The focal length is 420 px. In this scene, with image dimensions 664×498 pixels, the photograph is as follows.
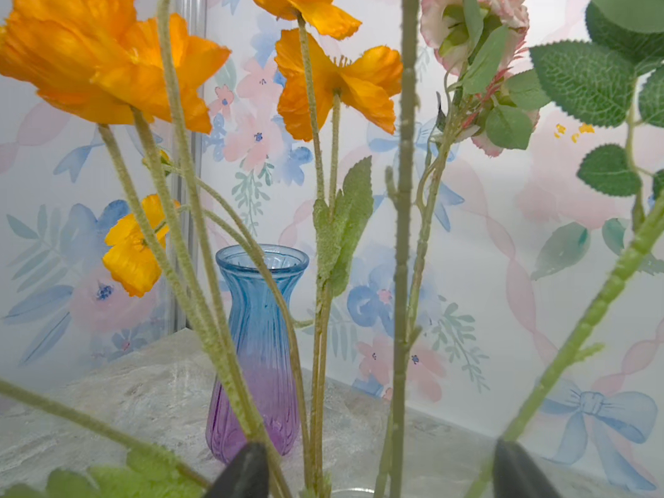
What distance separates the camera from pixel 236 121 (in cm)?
73.8

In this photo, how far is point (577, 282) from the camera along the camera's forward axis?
51.6cm

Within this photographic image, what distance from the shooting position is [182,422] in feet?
1.881

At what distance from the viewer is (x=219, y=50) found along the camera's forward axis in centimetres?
16.6

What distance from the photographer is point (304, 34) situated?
205mm

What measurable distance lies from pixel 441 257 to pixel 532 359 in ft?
0.586

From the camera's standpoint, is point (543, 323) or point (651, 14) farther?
point (543, 323)

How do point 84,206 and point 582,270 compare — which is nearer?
point 582,270

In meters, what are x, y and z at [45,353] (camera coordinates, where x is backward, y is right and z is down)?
(-0.666, -0.401, 0.137)

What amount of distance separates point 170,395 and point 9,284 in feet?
0.797

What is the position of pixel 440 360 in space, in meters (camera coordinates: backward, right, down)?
(-0.621, 0.162, 0.154)

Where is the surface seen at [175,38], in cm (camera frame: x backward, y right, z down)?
(-15.7, -5.5, -7.1)

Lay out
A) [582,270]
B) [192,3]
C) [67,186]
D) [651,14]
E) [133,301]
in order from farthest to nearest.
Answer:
1. [133,301]
2. [192,3]
3. [67,186]
4. [582,270]
5. [651,14]

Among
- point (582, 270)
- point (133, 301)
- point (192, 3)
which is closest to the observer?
point (582, 270)

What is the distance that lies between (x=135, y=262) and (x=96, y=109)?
7.58 inches

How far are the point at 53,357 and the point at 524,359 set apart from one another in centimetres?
67.0

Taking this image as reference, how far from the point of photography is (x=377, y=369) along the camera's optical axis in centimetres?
67.4

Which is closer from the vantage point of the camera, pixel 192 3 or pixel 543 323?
pixel 543 323

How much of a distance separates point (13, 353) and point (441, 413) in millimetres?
592

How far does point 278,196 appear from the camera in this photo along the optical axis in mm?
723

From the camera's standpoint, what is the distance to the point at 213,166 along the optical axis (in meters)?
0.776

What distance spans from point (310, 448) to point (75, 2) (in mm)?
182

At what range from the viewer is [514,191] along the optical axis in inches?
21.16
